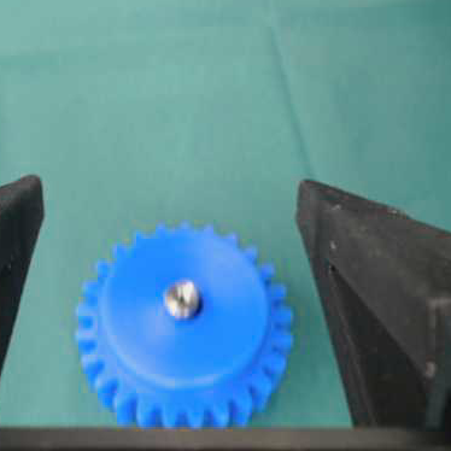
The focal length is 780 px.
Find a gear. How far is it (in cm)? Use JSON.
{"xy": [183, 337], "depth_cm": 26.7}
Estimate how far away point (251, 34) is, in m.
0.398
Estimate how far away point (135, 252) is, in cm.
28.4
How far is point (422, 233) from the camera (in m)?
0.119
